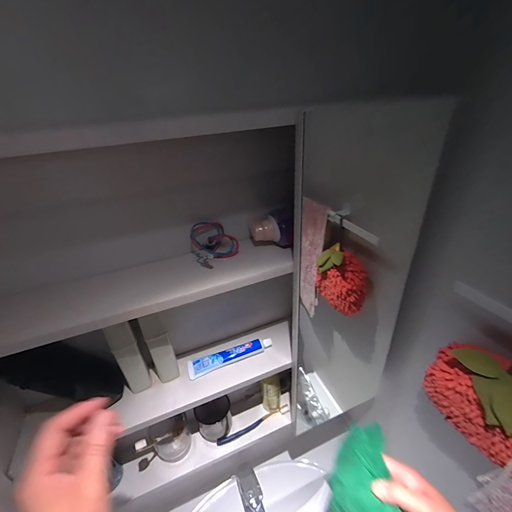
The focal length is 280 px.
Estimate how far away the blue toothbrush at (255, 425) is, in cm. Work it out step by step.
Edges: (216, 445), (288, 407)
Real size across the line of sight: about 19.4 cm
Apparent size = sqrt((288 - 216)^2 + (445 - 407)^2) = 81 px
Distance from the camera = focal length * real size / apparent size = 280 * 19.4 / 81 = 67.1 cm
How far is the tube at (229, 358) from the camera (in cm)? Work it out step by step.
Edges: (188, 372), (270, 338)
Real size across the line of sight: about 18.2 cm
Apparent size = sqrt((270 - 188)^2 + (372 - 338)^2) = 89 px
Distance from the camera = focal length * real size / apparent size = 280 * 18.2 / 89 = 57.3 cm
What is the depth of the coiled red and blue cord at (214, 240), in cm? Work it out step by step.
Edges: (190, 242), (238, 243)
Real size across the line of sight: about 8.2 cm
Apparent size = sqrt((238 - 190)^2 + (243 - 242)^2) = 48 px
Distance from the camera = focal length * real size / apparent size = 280 * 8.2 / 48 = 47.8 cm
